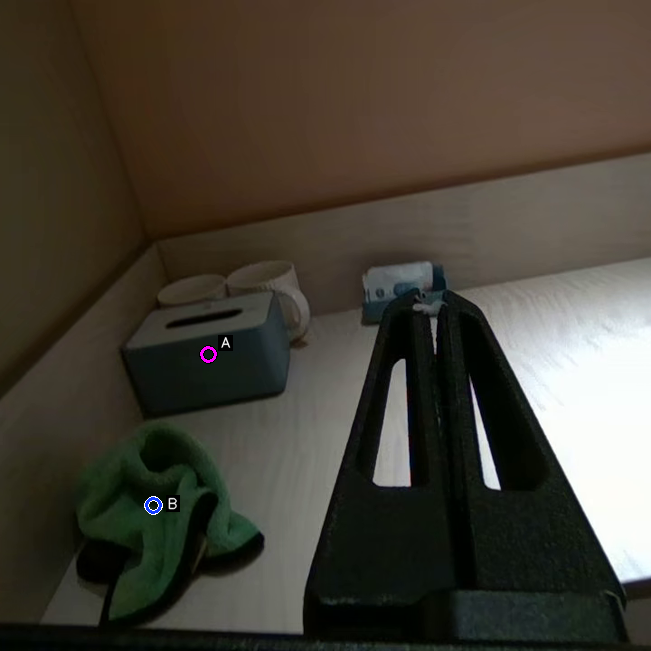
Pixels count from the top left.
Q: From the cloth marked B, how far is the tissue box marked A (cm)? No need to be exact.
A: Straight-line distance, the cloth marked B to the tissue box marked A: 21 cm.
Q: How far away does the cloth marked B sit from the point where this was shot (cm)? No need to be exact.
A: Measured from the camera, the cloth marked B is 45 cm away.
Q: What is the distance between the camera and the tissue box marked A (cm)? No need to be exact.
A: The tissue box marked A has a depth from the camera of 63 cm.
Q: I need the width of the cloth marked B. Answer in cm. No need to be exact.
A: Measured across, the cloth marked B comes to 14 cm.
